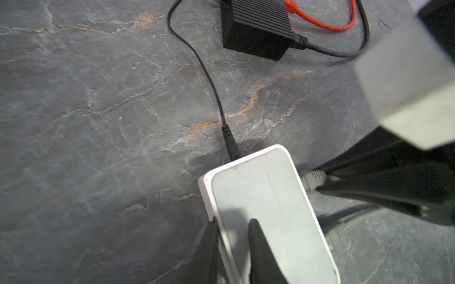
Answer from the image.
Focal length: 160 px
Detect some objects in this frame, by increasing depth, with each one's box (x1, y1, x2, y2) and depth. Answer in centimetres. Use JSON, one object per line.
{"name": "white rectangular device", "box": [198, 145, 340, 284], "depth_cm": 10.9}
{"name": "black power cable", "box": [167, 0, 241, 161], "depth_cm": 12.1}
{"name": "gray cable", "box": [325, 207, 387, 250], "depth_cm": 13.2}
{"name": "black power adapter", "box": [221, 0, 370, 61], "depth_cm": 14.6}
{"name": "black power cable", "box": [290, 0, 370, 58], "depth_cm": 18.0}

